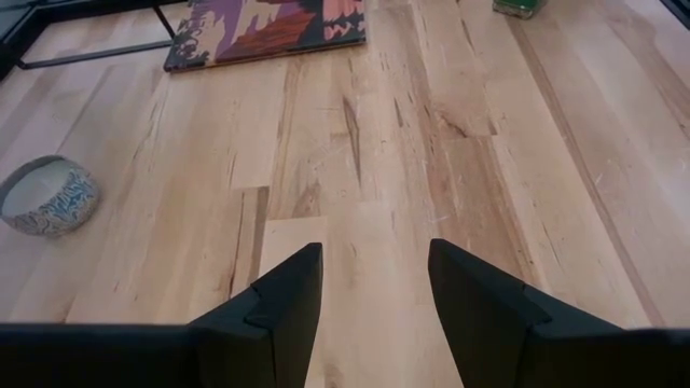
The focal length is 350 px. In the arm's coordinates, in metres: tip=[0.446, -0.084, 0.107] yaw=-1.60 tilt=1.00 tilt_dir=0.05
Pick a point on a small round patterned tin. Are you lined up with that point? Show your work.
Small round patterned tin: pixel (49, 190)
Going straight down, the gripper lands at: (391, 346)
Error right in the image ≈ -0.240 m
Error up in the image ≈ 0.106 m
Image right, in the arm's axes = (cos(yaw), sin(yaw)) = (cos(-1.60), sin(-1.60)) = (-0.029, -1.000)
Image up, in the arm's axes = (-sin(yaw), cos(yaw)) = (1.000, -0.029)
Move = error right × image right + error up × image up = -0.240 × (-0.029, -1.000) + 0.106 × (1.000, -0.029) = (0.113, 0.237) m
New position = tip + move = (0.446, -0.084) + (0.113, 0.237) = (0.559, 0.153) m
Distance to move = √(0.113² + 0.237²) = 0.263 m
Lined up (within 0.02 m)? 0.263 ≥ 0.02, so no
